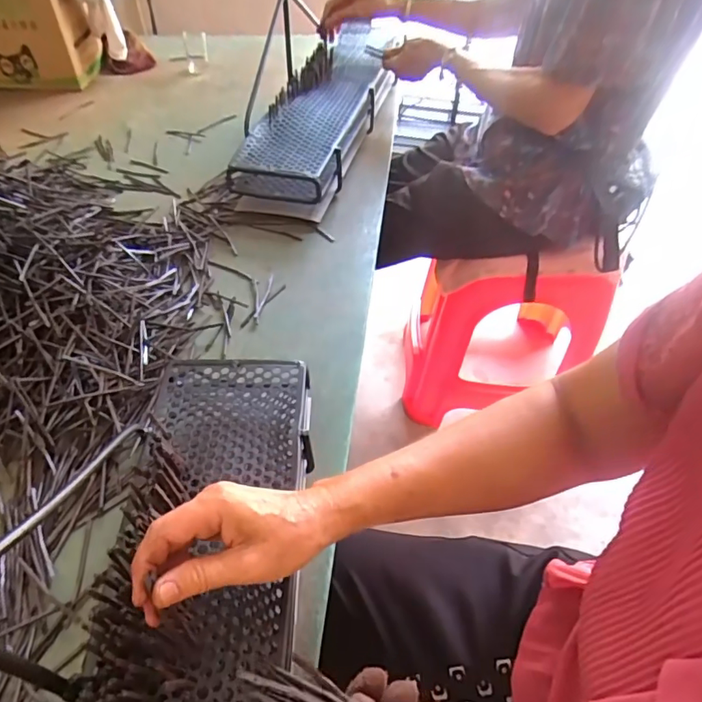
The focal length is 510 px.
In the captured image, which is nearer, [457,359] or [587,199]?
[587,199]

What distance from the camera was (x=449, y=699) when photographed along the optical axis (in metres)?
0.417

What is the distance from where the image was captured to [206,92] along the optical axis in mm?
1204

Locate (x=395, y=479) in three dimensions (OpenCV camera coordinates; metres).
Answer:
(0.029, 0.089, 0.353)

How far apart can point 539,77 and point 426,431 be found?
2.566 ft

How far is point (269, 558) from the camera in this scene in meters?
0.299

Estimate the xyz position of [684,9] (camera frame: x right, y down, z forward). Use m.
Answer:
(0.397, -0.412, 0.709)

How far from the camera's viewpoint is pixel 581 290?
103.1 cm

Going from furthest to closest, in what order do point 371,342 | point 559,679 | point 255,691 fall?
point 371,342
point 559,679
point 255,691

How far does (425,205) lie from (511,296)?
0.240m

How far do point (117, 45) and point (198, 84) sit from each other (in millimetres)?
228

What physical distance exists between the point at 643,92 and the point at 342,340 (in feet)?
1.751

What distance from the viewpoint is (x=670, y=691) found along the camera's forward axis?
0.236 meters

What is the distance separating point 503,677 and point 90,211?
74.7 cm

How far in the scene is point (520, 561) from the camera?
0.507 meters

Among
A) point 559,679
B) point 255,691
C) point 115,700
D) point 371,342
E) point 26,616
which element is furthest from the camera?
point 371,342

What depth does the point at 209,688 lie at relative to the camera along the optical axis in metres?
0.318

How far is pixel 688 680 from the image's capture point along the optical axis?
233mm

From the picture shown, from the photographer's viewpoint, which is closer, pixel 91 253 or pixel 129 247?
pixel 91 253

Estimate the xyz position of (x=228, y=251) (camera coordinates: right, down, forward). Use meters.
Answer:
(-0.190, -0.150, 0.770)

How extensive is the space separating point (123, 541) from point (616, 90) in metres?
0.789

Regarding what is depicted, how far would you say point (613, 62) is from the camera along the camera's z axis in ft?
2.281

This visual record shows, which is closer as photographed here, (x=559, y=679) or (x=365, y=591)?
(x=559, y=679)
